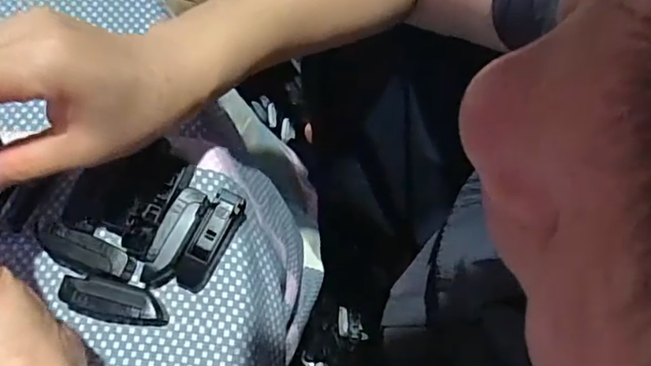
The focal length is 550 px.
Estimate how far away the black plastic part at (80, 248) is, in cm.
29.8
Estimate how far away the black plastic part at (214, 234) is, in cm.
30.2
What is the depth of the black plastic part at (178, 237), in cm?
30.0
